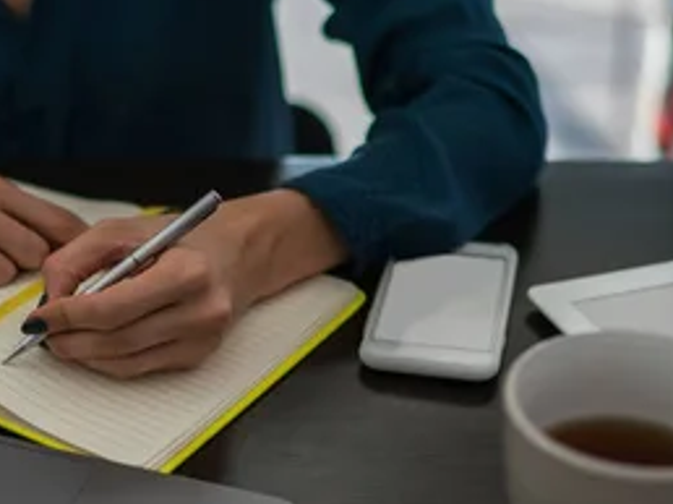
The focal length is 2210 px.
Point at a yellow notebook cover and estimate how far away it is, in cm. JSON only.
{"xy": [40, 379], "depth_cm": 91.0}
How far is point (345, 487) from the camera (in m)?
0.863
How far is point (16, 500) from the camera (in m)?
0.844
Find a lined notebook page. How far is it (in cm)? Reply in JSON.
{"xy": [152, 398], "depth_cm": 90.4}
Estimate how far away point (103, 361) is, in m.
0.913
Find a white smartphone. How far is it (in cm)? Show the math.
Pixel: (444, 314)
Edge pixels: (361, 361), (517, 270)
Size in the image = sqrt((517 - 361)^2 + (361 - 270)^2) = 181 px
Real size: about 7.9 cm
Distance from the camera = focal length * real size / size in the image = 2210 * 7.9 / 181 = 96.5 cm
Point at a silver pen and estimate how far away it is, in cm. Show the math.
Pixel: (136, 259)
Edge pixels: (3, 361), (220, 197)
Size in the image = sqrt((220 - 3)^2 + (361 - 197)^2) = 272 px
Real size: about 11.7 cm
Distance from the camera = focal length * real size / size in the image = 2210 * 11.7 / 272 = 95.1 cm
